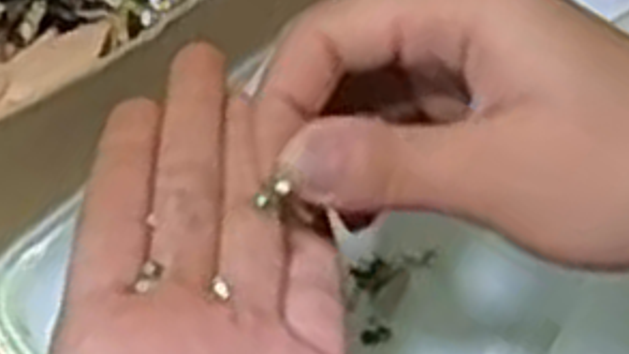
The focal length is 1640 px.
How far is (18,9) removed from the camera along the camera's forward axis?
1.819 ft

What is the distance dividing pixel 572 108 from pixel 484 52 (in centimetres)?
2.2

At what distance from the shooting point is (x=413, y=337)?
546 millimetres

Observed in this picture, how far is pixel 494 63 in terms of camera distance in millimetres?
348

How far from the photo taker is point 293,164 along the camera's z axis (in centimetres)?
34.7

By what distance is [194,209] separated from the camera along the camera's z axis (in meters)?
0.384

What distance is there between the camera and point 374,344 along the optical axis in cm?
54.7

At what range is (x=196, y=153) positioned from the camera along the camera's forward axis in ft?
1.281

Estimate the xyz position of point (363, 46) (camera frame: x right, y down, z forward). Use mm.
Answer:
(11, -29, 358)

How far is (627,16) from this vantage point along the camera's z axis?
0.578 meters

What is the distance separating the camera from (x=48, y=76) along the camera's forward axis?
535 millimetres

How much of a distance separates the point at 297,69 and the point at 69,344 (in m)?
0.077

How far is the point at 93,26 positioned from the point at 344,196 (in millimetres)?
221

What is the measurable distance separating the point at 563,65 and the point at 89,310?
0.116 meters

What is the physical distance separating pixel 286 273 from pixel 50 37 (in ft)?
0.666

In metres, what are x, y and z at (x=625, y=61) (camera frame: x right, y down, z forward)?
(0.067, -0.025, 0.354)

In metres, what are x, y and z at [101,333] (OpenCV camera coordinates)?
(-0.046, 0.034, 0.360)
